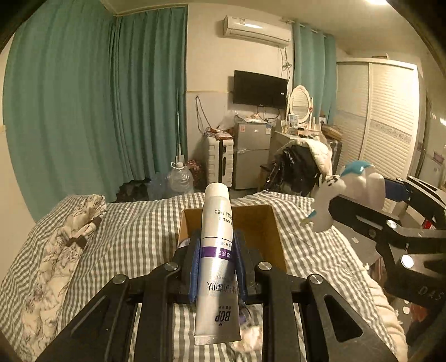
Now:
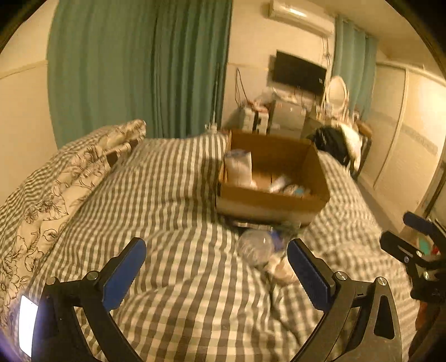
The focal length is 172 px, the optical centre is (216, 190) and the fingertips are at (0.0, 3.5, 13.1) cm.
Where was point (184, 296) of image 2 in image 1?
out of view
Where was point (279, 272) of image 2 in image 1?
[240, 347]
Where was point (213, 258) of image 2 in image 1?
[184, 344]
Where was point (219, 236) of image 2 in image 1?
[186, 322]
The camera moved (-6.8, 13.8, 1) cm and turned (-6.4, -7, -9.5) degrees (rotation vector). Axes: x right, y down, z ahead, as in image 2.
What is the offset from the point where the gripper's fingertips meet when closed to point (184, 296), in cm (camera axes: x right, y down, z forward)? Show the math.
Same point in image 1: out of view, so can't triangulate
Estimated depth ≈ 17.5 cm
Right of the camera ≈ -3.8 cm
Down from the camera ≈ 12.6 cm
From the fingertips = (right, down, depth) - fingertips = (-3.8, 12.6, 17.5) - (0.0, 3.5, 13.1) = (-3.8, 9.1, 4.4) cm
If I closed now, would that point be between the fingertips? no
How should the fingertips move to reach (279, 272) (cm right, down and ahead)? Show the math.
Same point in image 1: (240, 347)
Lens distortion: too large to triangulate
Estimated depth ≈ 22.8 cm
Right of the camera ≈ 9.6 cm
Down from the camera ≈ 12.4 cm
From the fingertips = (right, down, depth) - fingertips = (9.6, 12.4, 22.8) - (0.0, 3.5, 13.1) = (9.6, 8.9, 9.7) cm
If I closed now, would that point be between the fingertips? no
